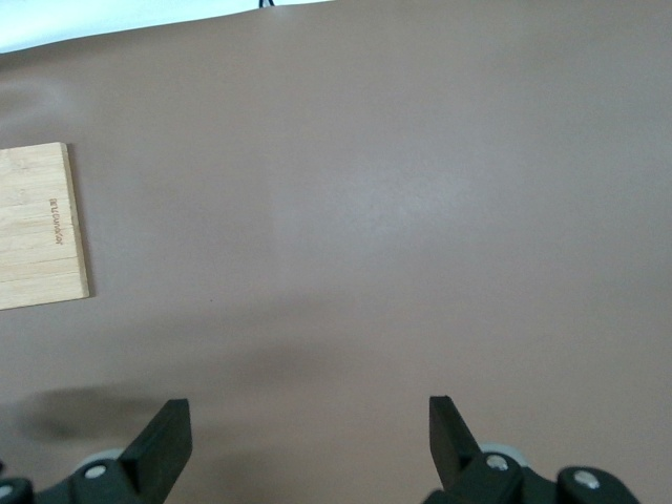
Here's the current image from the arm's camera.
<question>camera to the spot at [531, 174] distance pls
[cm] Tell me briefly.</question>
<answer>61.5 cm or so.</answer>
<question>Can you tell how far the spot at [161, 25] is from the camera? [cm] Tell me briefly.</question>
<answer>Roughly 61.0 cm.</answer>
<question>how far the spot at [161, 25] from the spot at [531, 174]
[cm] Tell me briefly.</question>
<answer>approx 60.7 cm</answer>
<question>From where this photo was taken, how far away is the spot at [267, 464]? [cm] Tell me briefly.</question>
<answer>It's 62.8 cm away.</answer>
